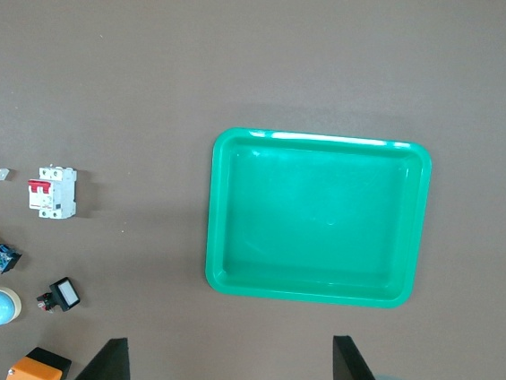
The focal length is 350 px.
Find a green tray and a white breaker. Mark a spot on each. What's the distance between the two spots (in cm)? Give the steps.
Green tray: at (316, 220), depth ≈ 56.4 cm
White breaker: at (51, 192), depth ≈ 50.6 cm
Gap in the image plane ≈ 40.2 cm
Depth gap = 56.4 - 50.6 = 5.8 cm
Straight-line distance = √(gap in the image plane² + depth gap²) = √(40.2² + 5.8²) = 40.6 cm
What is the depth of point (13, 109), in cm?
55.3
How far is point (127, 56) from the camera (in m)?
0.535
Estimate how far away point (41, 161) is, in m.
0.565
